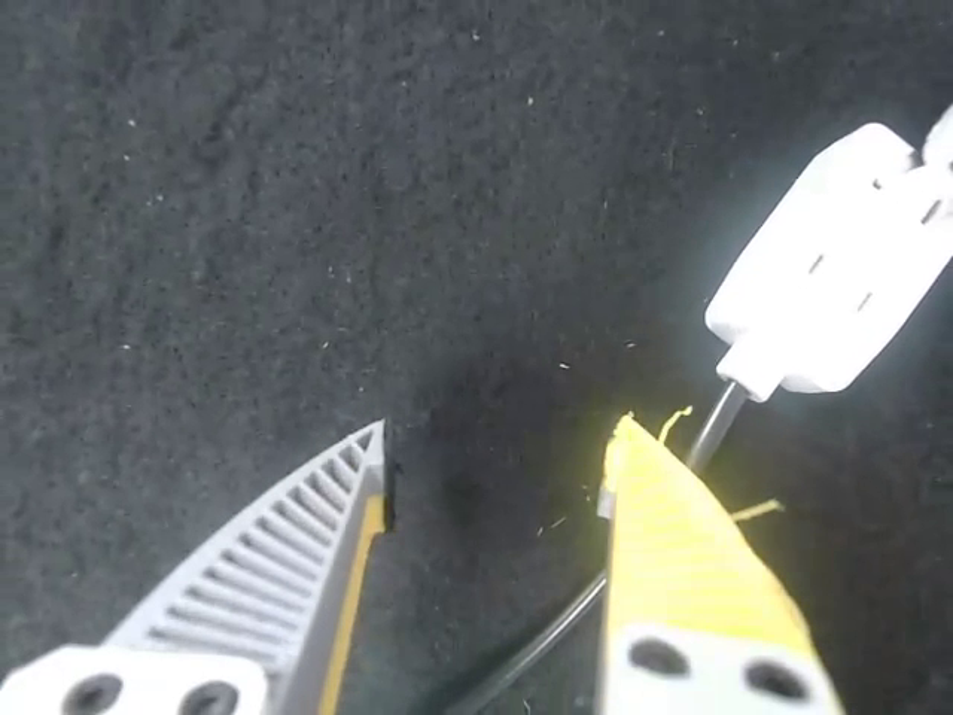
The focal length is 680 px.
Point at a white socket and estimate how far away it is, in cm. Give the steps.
Position in the image: (833, 277)
Endpoints: (747, 388), (916, 162)
Size in pixels = √((916 - 747)² + (388 - 162)²) = 282 px
Real size ≈ 5.3 cm
Distance from the camera = focal length × real size / size in pixels = 680 × 5.3 / 282 = 12.8 cm
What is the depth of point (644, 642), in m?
0.074
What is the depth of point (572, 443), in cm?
14.7
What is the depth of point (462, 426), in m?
0.147
